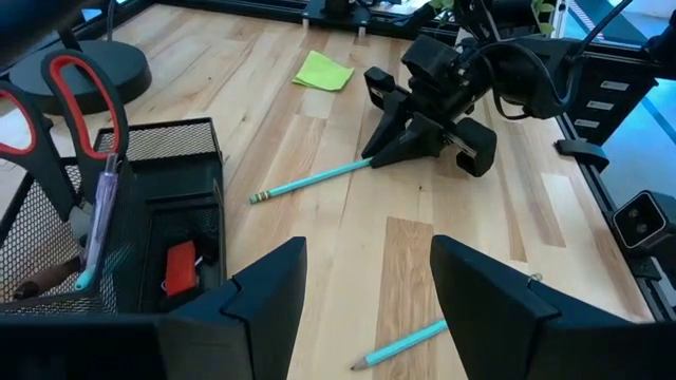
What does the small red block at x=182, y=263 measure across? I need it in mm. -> 22 mm.
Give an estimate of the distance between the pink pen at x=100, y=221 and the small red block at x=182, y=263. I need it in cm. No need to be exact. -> 8 cm.
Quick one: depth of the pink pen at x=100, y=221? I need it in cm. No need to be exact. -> 19 cm.
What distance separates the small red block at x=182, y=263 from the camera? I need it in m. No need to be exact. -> 0.27 m.
